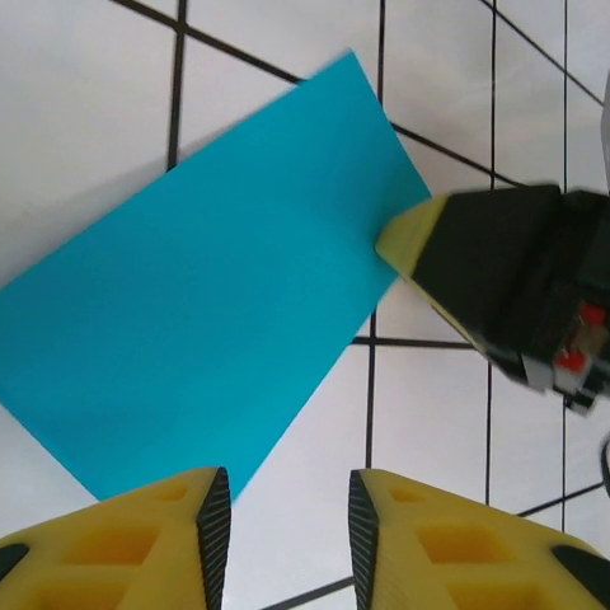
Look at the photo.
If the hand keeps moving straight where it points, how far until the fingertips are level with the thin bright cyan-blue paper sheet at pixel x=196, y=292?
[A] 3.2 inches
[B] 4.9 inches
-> A
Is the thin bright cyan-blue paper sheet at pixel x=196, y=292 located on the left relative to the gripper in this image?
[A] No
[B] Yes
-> B
